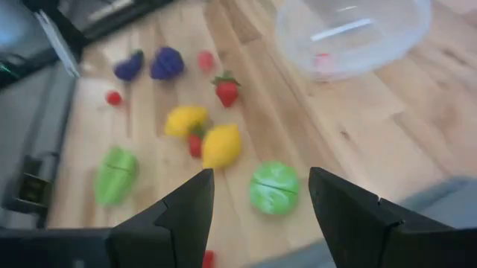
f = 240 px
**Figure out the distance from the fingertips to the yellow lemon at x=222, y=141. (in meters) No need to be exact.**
It's 0.17 meters.

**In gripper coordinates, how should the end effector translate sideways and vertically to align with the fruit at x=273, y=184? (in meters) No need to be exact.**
The alignment correction needed for the fruit at x=273, y=184 in the tool frame is 0.02 meters right and 0.07 meters down.

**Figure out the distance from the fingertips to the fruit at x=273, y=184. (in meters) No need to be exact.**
It's 0.12 meters.

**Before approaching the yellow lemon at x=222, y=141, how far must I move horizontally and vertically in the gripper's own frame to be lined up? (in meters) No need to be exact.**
The gripper should go 0.03 meters left and 0.05 meters down.

